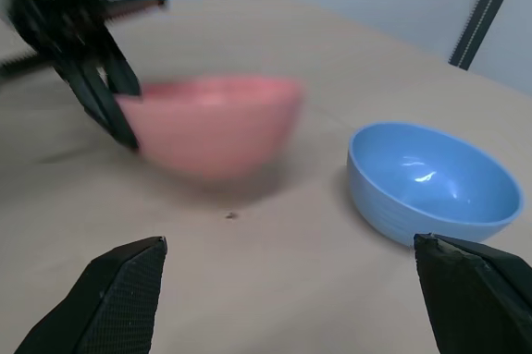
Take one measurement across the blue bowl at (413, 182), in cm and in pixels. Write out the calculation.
Actual size ≈ 12.8 cm
Opposite edges: (348, 187), (511, 176)
Size in the image = √((511 − 348)² + (187 − 176)²) = 163 px
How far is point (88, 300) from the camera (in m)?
0.07
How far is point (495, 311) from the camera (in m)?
0.07
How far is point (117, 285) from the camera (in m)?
0.07
